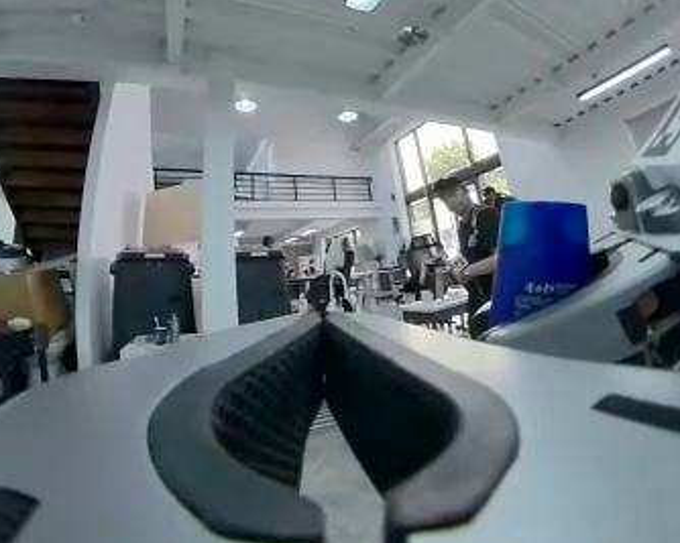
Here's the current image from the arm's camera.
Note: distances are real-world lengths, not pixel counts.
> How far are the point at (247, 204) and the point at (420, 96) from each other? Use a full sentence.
The 3D distance between the point at (247, 204) and the point at (420, 96) comes to 2.87 m.
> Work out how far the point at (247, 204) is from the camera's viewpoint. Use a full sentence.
Measured from the camera, the point at (247, 204) is 4.37 m away.
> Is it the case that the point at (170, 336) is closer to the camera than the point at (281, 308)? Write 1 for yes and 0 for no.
1
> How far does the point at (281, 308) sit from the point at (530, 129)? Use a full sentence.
The vector from the point at (530, 129) to the point at (281, 308) has a length of 4.15 m.
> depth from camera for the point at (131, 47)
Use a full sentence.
The z-distance from the camera to the point at (131, 47) is 1.55 m.
